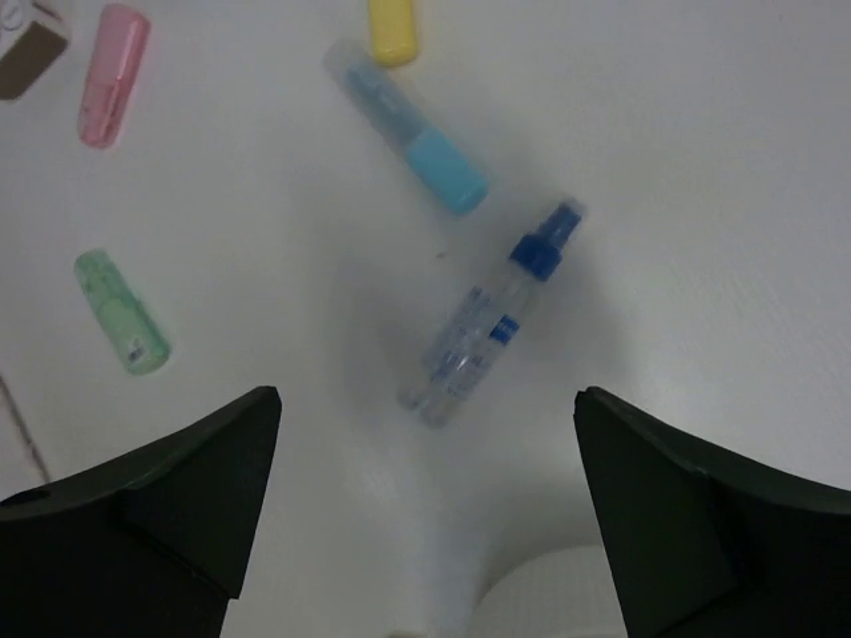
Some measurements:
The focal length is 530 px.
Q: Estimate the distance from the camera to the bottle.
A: Approx. 28.0 cm.
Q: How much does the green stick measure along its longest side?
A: Approx. 9.0 cm.
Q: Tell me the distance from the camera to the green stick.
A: Approx. 32.2 cm.
